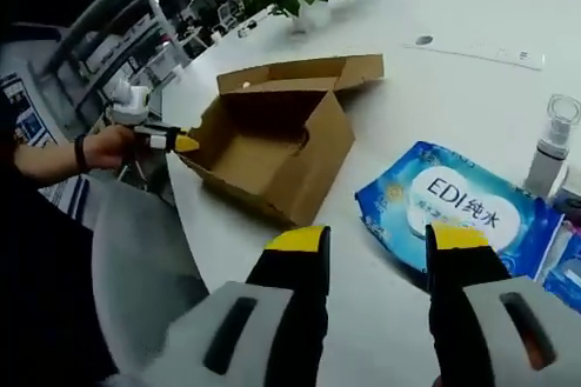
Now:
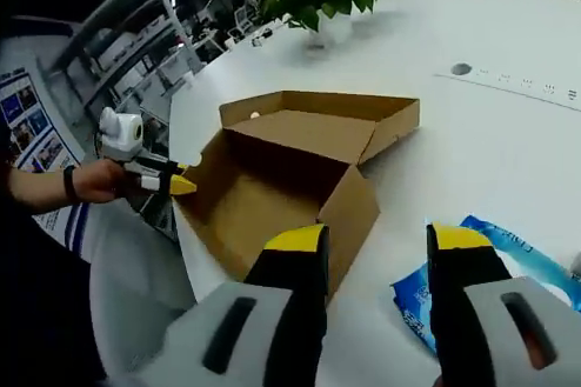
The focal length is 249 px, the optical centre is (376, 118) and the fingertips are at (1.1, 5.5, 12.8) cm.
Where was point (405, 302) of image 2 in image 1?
[366, 210]
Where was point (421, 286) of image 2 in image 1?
[380, 195]
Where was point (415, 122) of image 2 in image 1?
[380, 72]
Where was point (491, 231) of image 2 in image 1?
[437, 150]
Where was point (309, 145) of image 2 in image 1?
[294, 88]
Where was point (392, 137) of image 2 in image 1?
[360, 77]
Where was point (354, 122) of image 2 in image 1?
[330, 78]
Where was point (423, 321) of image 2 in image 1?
[383, 226]
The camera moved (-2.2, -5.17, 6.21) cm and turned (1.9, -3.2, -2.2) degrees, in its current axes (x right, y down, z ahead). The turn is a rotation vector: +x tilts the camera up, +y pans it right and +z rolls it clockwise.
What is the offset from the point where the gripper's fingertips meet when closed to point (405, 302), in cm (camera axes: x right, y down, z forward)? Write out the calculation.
Match in image 1: (366, 210)
Lens distortion: too large to triangulate
Depth ≈ 15.2 cm
Right of the camera ≈ 2.2 cm
Down from the camera ≈ 14.3 cm
From the fingertips = (right, down, depth) - fingertips = (2.2, 14.3, 15.2) - (1.1, 5.5, 12.8) = (1.1, 8.8, 2.4) cm
Would the fingertips close on that exact spot? no
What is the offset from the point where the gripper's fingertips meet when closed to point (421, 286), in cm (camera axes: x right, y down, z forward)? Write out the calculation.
Match in image 1: (380, 195)
Lens distortion: too large to triangulate
Depth ≈ 16.0 cm
Right of the camera ≈ 3.5 cm
Down from the camera ≈ 13.2 cm
From the fingertips = (right, down, depth) - fingertips = (3.5, 13.2, 16.0) - (1.1, 5.5, 12.8) = (2.4, 7.7, 3.2) cm
Would the fingertips close on that exact spot? no
